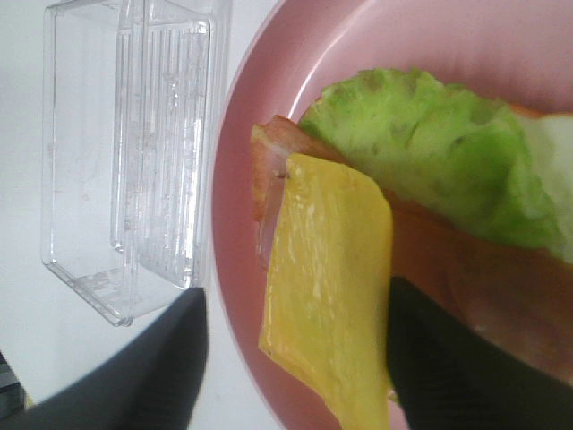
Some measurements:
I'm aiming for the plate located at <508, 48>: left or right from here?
right
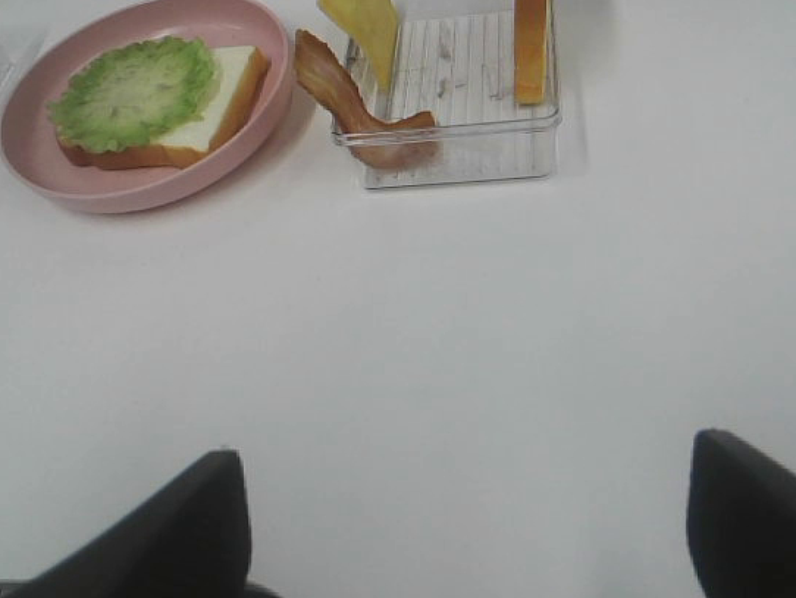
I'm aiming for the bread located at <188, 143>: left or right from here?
left
